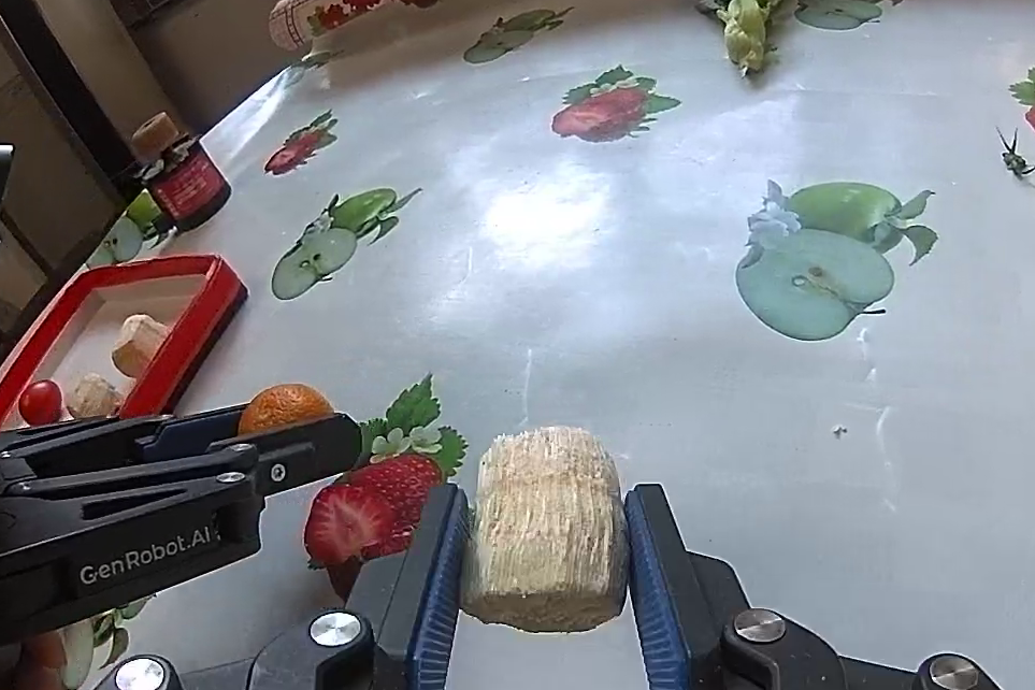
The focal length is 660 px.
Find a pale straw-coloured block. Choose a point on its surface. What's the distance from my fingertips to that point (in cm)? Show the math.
Where the fingertips would meet: pixel (546, 515), depth ≈ 12.9 cm
Pale straw-coloured block: pixel (548, 529), depth ≈ 10.8 cm
Ahead = object depth − fingertip depth = 10.8 − 12.9 = -2.1 cm
Right of the fingertips ≈ 0.0 cm
Down from the fingertips ≈ -0.3 cm
Straight-line distance = √(ahead² + right² + down²) = √((-2.1)² + 0.0² + (-0.3)²) = 2.1 cm
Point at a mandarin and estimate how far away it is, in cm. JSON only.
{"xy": [283, 405], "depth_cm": 20.4}
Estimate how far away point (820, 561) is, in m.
0.164
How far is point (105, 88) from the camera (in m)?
1.580
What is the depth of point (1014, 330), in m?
0.186
